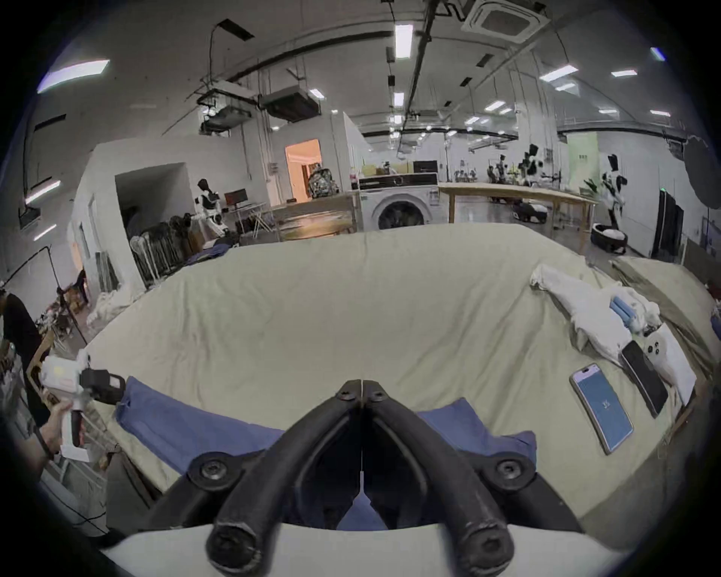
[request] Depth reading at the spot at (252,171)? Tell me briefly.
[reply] The spot at (252,171) is at a depth of 5185 millimeters.
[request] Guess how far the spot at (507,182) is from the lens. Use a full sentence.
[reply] The image puts the spot at (507,182) at a depth of 4880 millimeters.
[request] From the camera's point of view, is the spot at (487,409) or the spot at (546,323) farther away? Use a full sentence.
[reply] Between the spot at (546,323) and the spot at (487,409), the one lying at greater depth is the spot at (546,323).
